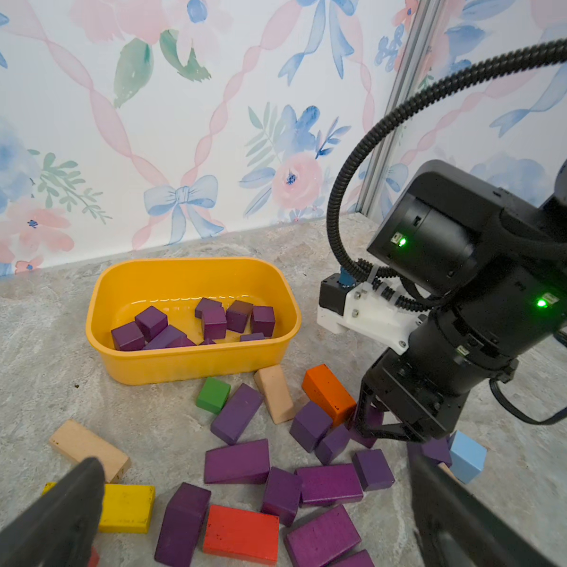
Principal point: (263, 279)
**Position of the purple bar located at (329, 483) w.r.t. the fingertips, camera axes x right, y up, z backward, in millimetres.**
(66, -121, -202)

